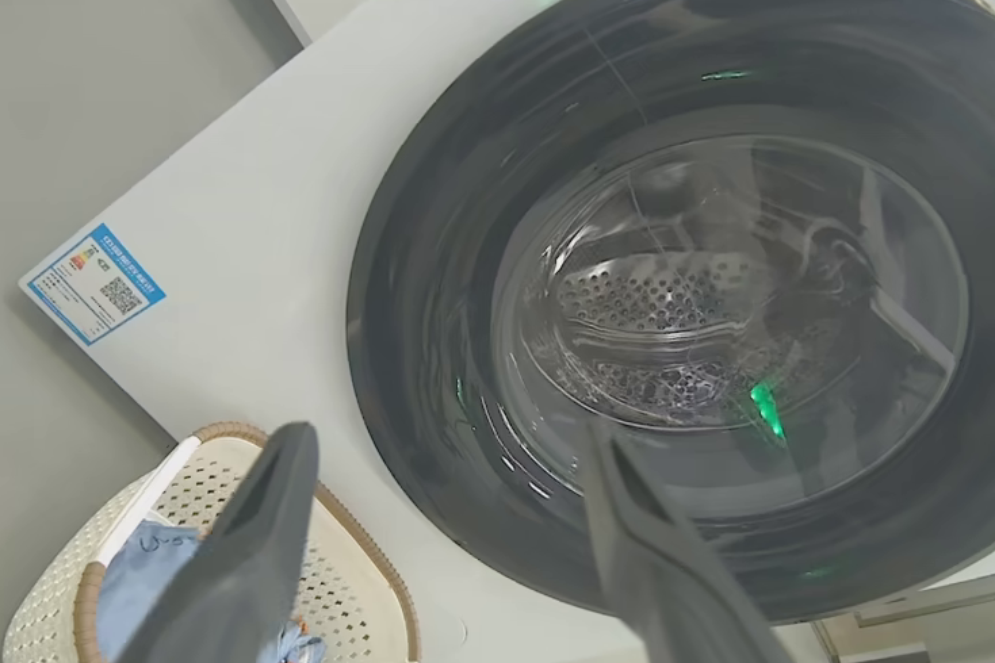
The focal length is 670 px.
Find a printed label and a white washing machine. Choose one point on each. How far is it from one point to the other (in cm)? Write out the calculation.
Printed label: at (95, 286), depth: about 48.6 cm
White washing machine: at (769, 168), depth: about 39.0 cm
Gap across the image: about 44.7 cm
Depth gap = 48.6 - 39.0 = 9.6 cm
Distance = sqrt(gap across the image^2 + depth gap^2) = sqrt(44.7^2 + 9.6^2) = 45.7 cm
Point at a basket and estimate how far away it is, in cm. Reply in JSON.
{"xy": [354, 601], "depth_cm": 59.9}
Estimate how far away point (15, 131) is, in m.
0.59
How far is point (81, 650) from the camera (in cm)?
35.4
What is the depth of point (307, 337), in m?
0.49
